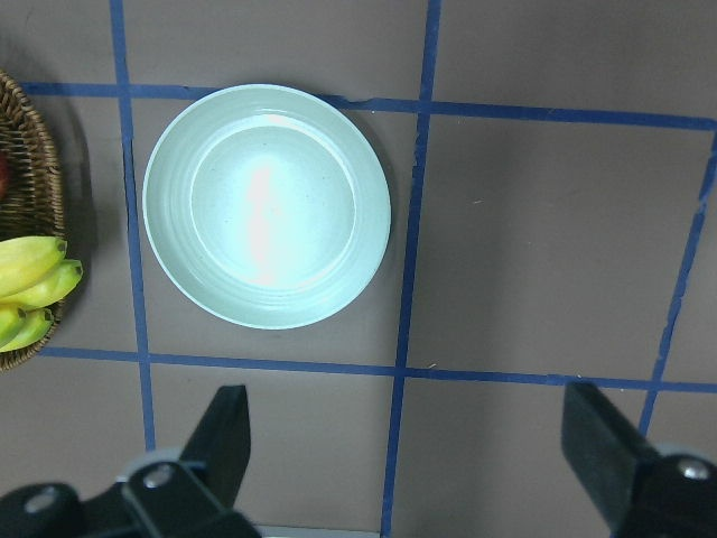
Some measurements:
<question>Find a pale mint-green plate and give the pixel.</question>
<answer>[267, 204]</answer>
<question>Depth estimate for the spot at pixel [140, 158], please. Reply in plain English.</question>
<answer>I'd say 426 mm.</answer>
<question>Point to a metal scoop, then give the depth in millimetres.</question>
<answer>I can't answer that: there isn't a metal scoop in the photo.</answer>
